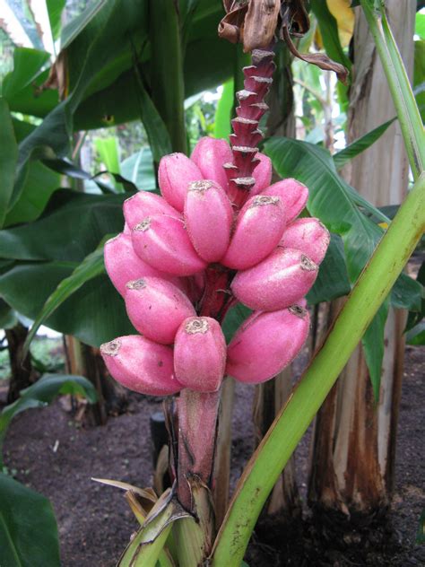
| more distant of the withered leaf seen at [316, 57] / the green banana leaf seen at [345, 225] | The green banana leaf |
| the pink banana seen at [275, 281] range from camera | 64 cm |
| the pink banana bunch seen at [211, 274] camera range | 70 cm |
